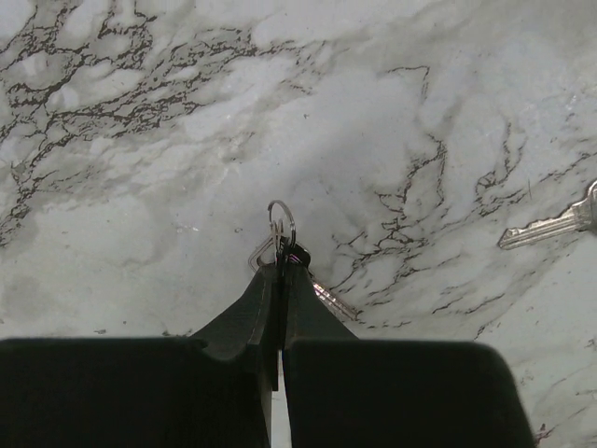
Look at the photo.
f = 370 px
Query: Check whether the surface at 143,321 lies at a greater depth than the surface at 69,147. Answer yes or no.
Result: Yes.
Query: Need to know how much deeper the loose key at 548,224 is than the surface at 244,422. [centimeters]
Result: 7.7 cm.
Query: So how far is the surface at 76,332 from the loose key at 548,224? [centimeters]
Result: 21.7 cm.
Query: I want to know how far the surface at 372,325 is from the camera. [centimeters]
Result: 16.2 cm.
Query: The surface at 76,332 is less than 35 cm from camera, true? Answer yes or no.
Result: Yes.
